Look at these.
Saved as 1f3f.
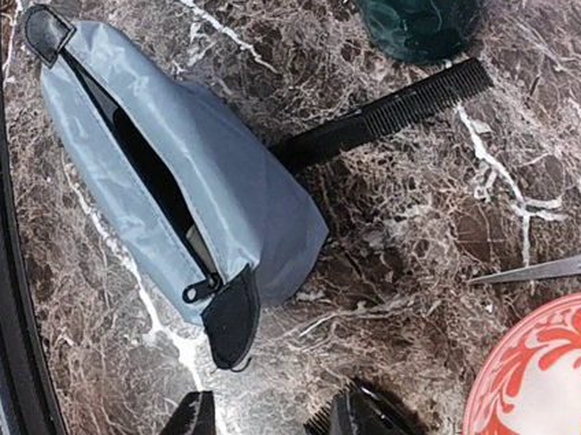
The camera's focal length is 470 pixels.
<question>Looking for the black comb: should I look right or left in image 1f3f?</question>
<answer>right</answer>
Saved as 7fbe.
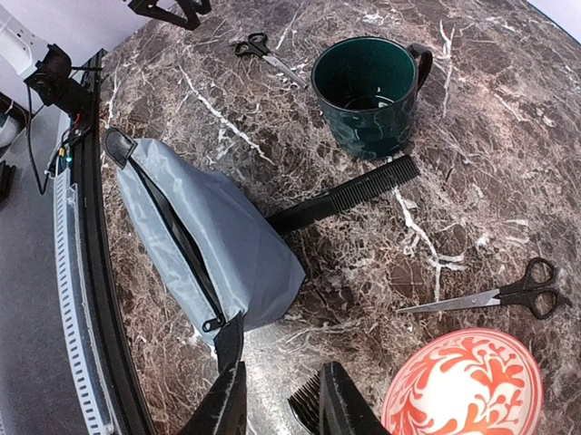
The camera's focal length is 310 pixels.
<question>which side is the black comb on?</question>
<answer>right</answer>
